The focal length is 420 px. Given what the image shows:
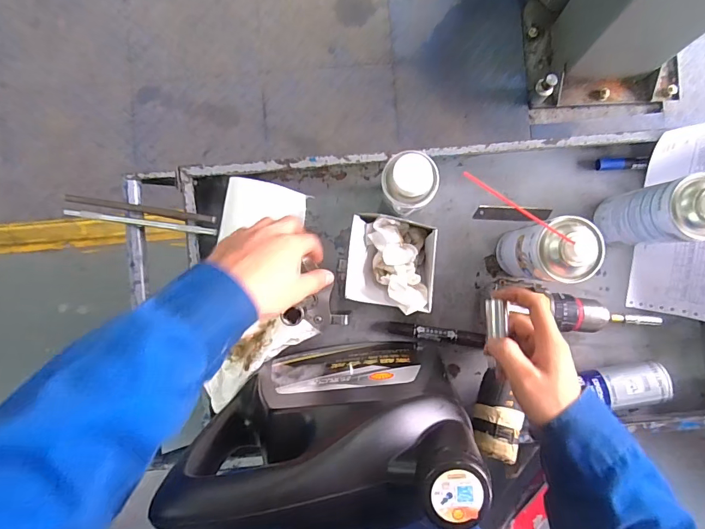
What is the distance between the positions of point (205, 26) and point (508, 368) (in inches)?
53.22

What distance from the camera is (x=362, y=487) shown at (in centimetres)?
27.5

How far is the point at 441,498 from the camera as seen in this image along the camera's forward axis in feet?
0.815

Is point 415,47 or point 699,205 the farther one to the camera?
point 415,47

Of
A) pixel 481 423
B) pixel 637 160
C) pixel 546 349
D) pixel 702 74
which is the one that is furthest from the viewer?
pixel 702 74

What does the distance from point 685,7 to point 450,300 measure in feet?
3.013

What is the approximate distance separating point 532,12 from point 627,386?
3.825ft

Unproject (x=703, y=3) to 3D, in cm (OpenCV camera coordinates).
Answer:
(75.0, -55.7, 83.0)

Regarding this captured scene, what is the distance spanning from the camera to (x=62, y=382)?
274 mm

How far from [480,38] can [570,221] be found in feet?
3.516

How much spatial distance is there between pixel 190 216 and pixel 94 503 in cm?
31.7

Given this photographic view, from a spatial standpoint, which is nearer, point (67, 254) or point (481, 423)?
point (481, 423)

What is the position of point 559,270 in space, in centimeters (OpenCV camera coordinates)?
(19.7, 0.5, 38.2)

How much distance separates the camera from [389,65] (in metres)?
1.230

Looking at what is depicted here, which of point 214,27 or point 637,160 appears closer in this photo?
point 637,160

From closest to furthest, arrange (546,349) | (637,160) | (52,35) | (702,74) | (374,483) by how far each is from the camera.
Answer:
(374,483) → (546,349) → (637,160) → (702,74) → (52,35)

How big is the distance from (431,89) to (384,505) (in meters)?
1.187

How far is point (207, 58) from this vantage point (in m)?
1.287

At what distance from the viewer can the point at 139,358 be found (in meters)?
0.278

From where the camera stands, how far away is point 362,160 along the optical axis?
0.496 metres

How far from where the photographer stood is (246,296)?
0.332 m

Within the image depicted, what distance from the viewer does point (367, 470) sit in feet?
0.911

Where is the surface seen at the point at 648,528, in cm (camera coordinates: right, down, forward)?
(22.1, 19.7, 29.4)
